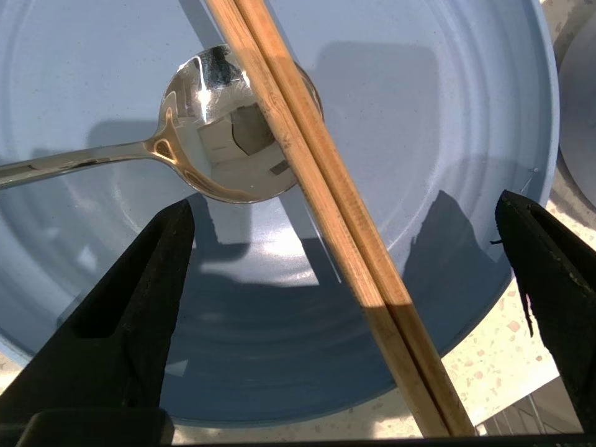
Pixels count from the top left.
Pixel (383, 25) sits 17.0cm from the camera.
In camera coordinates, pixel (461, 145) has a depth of 15.9cm.
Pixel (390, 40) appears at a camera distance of 17.0cm.
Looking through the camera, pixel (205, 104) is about 14.0cm away.
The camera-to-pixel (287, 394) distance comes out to 13.1cm.
